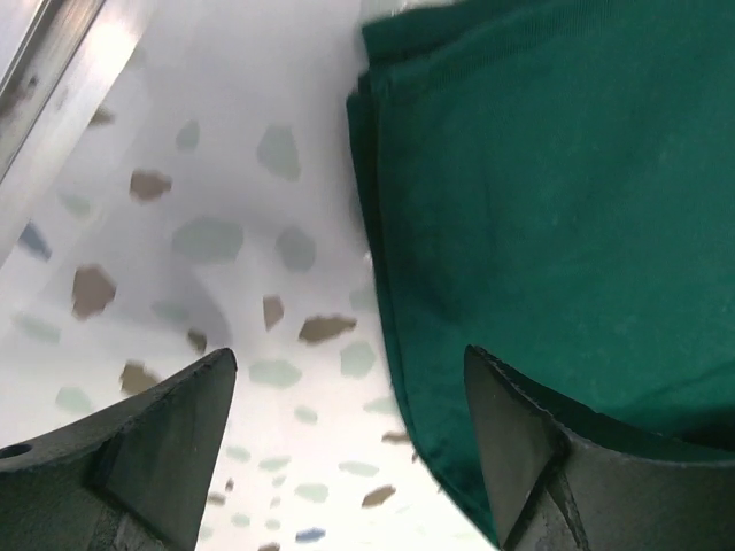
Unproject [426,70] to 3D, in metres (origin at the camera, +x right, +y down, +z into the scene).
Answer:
(0.013, -0.052, 0.111)

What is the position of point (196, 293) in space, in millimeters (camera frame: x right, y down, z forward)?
(-56, 4, 141)

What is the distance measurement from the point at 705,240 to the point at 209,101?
0.166 metres

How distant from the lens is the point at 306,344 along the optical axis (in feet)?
0.521

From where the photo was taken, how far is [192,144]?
11.6 centimetres

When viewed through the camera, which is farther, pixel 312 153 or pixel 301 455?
pixel 301 455

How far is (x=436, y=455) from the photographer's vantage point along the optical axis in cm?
19.4

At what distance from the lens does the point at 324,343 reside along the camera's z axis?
0.524 ft

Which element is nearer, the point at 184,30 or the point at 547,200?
the point at 184,30

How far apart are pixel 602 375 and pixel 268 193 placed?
0.156 metres

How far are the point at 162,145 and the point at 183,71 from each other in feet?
0.064

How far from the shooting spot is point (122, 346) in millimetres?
148

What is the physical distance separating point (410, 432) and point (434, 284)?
0.074 meters

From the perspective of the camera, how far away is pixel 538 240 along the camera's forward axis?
14.4cm

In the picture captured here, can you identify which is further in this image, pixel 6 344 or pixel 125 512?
pixel 6 344

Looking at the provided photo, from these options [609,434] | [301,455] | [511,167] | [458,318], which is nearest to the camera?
[609,434]

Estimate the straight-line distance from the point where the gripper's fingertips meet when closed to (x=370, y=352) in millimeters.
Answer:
19

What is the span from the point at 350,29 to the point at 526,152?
57 millimetres

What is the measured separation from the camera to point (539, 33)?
10.7 centimetres

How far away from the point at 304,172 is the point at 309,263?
0.029m

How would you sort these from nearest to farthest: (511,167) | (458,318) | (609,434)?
(609,434), (511,167), (458,318)

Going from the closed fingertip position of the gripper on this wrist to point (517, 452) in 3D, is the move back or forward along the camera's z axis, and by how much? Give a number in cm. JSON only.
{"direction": "back", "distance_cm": 5.0}

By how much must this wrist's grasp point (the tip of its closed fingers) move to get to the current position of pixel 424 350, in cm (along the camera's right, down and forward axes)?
(2.6, 0.2, 1.7)

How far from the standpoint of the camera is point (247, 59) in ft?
0.350

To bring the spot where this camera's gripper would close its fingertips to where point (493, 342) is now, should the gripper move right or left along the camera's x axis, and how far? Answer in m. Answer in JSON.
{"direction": "right", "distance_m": 0.053}

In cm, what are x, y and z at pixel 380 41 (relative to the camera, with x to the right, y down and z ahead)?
(0.1, -5.7, 10.7)

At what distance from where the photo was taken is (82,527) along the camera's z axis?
68 millimetres
